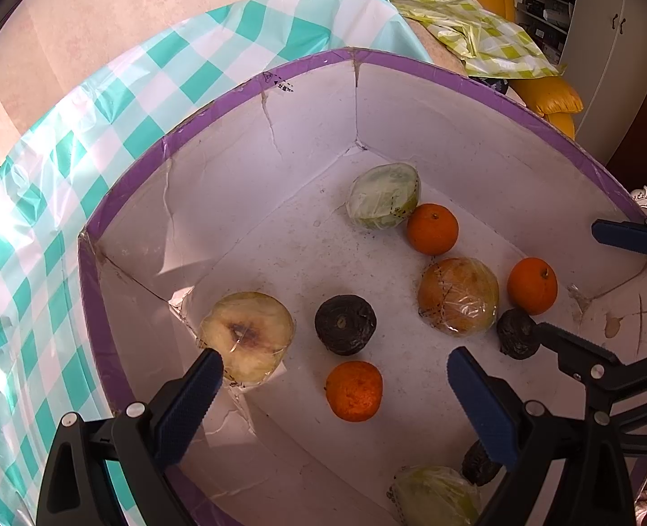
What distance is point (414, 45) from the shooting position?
0.170m

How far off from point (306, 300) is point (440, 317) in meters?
0.095

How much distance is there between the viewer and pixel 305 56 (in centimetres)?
16.6

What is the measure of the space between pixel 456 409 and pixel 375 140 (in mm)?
242

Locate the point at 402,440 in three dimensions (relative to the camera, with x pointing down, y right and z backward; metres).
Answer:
(0.116, 0.051, -0.149)

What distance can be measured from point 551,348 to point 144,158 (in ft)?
0.817

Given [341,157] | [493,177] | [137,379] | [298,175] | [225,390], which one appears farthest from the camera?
[341,157]

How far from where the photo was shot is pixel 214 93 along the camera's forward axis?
28.2 cm

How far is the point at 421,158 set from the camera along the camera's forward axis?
0.227 m

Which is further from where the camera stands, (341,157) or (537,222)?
(341,157)

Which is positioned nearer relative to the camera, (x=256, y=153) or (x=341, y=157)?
(x=256, y=153)

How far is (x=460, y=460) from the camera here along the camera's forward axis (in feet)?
0.445

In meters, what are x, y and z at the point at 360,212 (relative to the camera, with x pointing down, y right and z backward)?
(-0.036, 0.026, -0.196)

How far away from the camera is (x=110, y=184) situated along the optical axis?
0.979ft

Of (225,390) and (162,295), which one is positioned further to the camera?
(162,295)

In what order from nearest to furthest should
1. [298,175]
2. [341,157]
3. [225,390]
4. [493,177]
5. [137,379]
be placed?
[137,379] < [225,390] < [493,177] < [298,175] < [341,157]

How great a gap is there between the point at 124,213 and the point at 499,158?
0.838 ft

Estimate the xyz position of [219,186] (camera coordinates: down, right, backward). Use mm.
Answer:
(-56, -76, -187)

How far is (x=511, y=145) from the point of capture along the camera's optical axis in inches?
5.99

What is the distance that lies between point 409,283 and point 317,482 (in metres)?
0.152

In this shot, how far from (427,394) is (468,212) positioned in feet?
0.531

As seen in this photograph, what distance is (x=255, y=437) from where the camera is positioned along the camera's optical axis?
0.439 ft

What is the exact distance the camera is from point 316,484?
122mm
